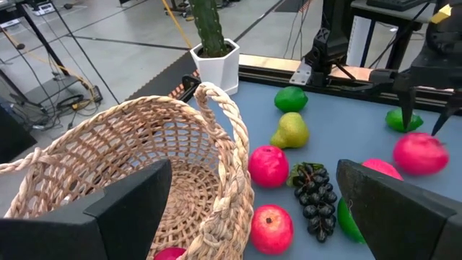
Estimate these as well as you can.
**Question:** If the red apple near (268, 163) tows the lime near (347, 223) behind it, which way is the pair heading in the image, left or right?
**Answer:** left

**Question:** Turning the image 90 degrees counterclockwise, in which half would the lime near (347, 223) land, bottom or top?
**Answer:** top

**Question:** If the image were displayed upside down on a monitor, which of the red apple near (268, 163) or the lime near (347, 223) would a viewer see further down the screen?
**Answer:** the red apple

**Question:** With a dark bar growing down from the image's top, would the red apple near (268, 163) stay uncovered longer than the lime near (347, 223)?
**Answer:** no

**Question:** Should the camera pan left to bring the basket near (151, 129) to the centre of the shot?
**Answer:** yes

